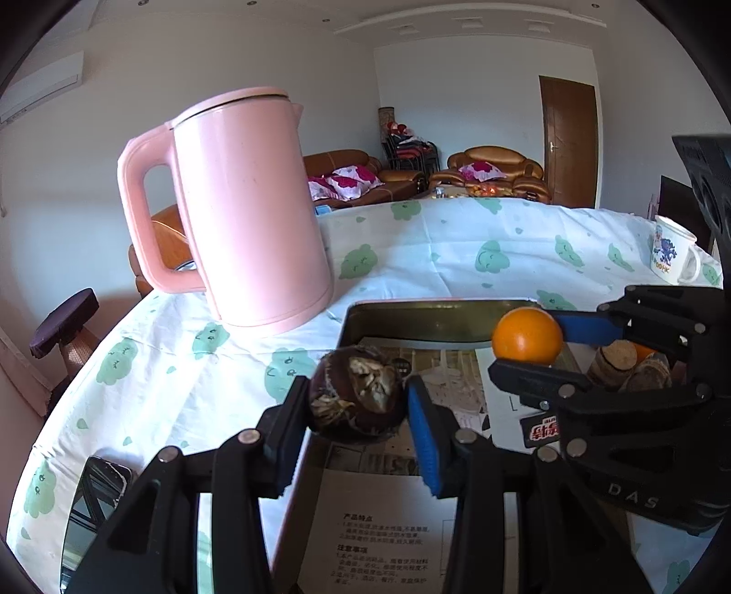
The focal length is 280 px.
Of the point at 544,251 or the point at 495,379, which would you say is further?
the point at 544,251

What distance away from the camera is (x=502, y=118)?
2.902 meters

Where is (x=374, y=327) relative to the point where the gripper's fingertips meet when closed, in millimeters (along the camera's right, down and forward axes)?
(14, -23, 91)

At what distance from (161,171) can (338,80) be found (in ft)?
8.914

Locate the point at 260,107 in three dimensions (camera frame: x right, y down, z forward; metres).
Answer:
(-0.080, -0.168, 0.173)

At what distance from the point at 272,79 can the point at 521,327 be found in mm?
3363

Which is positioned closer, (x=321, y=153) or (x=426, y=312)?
(x=426, y=312)

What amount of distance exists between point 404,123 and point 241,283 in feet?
15.394

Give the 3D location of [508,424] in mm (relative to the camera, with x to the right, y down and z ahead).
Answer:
(96, 72, 150)

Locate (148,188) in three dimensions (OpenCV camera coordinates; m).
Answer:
(-1.644, -0.971, 1.578)

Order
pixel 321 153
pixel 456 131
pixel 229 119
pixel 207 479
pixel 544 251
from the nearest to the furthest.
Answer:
pixel 207 479 < pixel 229 119 < pixel 544 251 < pixel 321 153 < pixel 456 131

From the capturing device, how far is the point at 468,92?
9.598 feet

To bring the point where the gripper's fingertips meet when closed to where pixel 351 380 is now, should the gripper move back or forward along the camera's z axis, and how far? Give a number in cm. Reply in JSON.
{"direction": "back", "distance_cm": 2.7}

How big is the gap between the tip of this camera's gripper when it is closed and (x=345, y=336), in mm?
62

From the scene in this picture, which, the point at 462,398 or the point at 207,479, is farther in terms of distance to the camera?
the point at 462,398

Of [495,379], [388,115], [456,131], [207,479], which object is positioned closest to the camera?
[207,479]

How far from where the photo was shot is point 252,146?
18.8 cm

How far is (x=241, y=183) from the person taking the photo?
7.88 inches

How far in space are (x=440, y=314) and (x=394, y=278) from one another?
12.2 centimetres

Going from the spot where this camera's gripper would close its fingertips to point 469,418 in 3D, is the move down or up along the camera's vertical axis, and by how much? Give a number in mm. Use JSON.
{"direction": "down", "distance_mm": 34}

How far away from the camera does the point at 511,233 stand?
0.353 meters

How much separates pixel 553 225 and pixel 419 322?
0.328 meters

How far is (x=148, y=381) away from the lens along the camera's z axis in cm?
21.9

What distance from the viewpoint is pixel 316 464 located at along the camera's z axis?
0.424ft

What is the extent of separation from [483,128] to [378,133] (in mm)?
1669

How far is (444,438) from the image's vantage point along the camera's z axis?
0.252 feet

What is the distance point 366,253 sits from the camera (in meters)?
0.361
